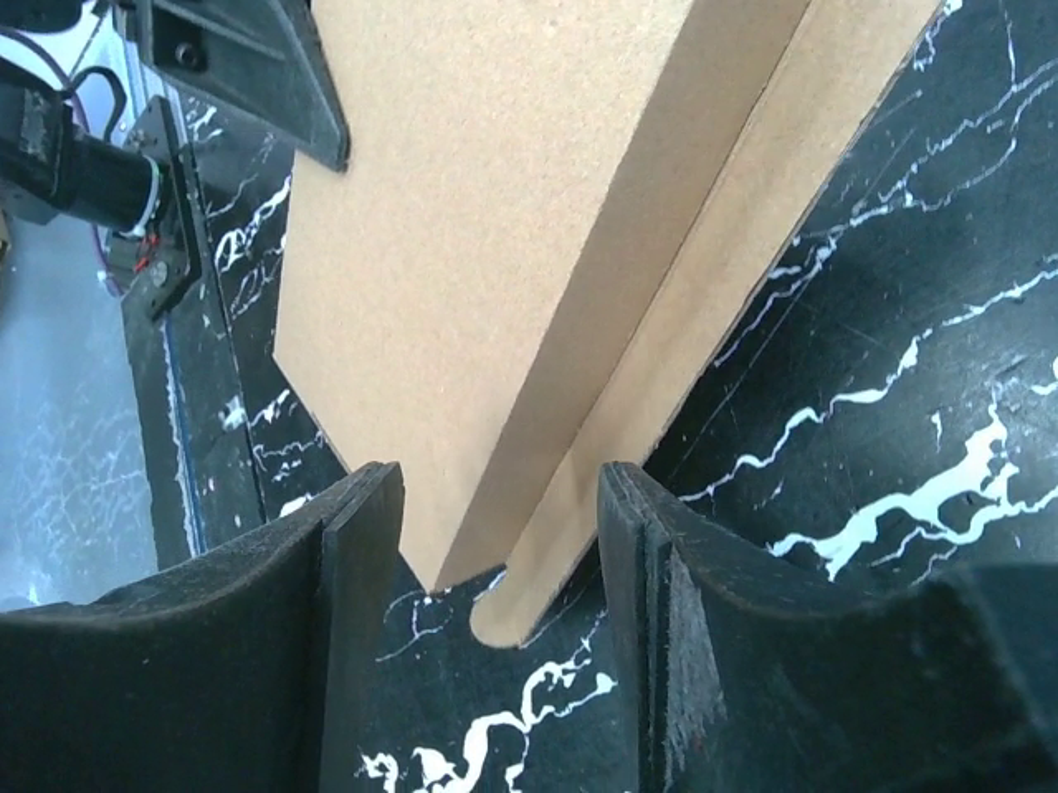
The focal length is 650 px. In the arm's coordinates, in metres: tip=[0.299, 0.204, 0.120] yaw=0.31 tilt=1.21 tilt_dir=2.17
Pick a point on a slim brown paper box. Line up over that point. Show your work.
Slim brown paper box: at (541, 144)
Going straight down, the gripper lands at: (589, 490)
Offset right in the image ≈ 0.025 m (as if seen from straight overhead; perspective puts the point's pixel left of the landing spot)
Offset up in the image ≈ 0.068 m
Image right, in the arm's axes = (cos(yaw), sin(yaw)) = (cos(0.31), sin(0.31)) = (0.952, 0.305)
Image up, in the arm's axes = (-sin(yaw), cos(yaw)) = (-0.305, 0.952)
Move = offset right × image right + offset up × image up = 0.025 × (0.952, 0.305) + 0.068 × (-0.305, 0.952) = (0.003, 0.072) m
Goal = tip + move = (0.299, 0.204) + (0.003, 0.072) = (0.302, 0.276) m
Distance to move = √(0.003² + 0.072²) = 0.072 m
Lined up before moving (within 0.02 m)? 0.072 ≥ 0.02, so no
